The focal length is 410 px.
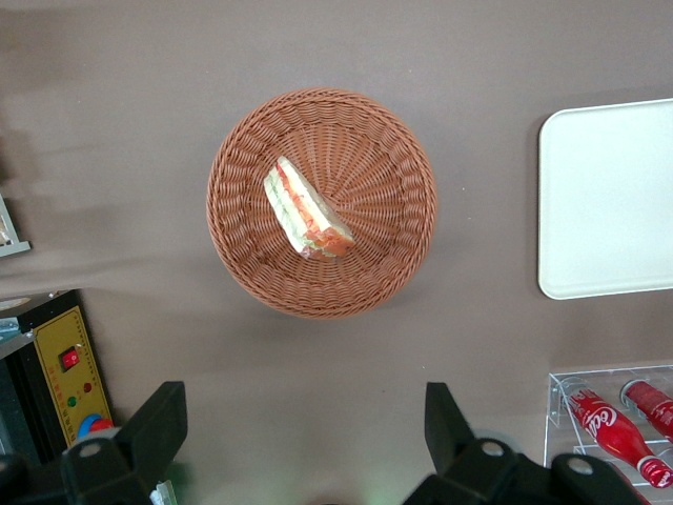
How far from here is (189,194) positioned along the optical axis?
1.871ft

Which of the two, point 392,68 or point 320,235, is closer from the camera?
point 320,235

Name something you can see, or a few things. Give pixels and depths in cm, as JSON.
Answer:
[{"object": "sandwich", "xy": [306, 209], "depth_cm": 46.9}, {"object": "basket", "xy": [243, 243], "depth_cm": 56.1}, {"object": "tray", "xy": [611, 200], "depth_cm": 56.8}]

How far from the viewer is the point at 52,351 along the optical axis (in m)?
0.535

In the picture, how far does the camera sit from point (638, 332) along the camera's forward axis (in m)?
0.616

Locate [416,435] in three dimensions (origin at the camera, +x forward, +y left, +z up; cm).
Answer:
(65.5, -12.5, -28.5)

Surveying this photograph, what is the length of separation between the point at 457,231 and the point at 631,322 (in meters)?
0.305

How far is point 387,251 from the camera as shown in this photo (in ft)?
1.868

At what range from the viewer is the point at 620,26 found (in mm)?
521

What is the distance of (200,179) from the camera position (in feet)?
1.856

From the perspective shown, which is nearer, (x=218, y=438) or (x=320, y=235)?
(x=320, y=235)

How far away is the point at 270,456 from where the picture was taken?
66.4 cm

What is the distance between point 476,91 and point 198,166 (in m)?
0.390

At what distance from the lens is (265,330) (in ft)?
2.019

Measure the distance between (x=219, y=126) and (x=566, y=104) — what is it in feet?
1.532

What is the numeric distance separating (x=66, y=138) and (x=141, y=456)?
0.583 metres

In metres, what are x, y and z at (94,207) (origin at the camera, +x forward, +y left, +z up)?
(0.574, 0.347, 0.071)

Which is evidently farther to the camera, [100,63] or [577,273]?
[577,273]
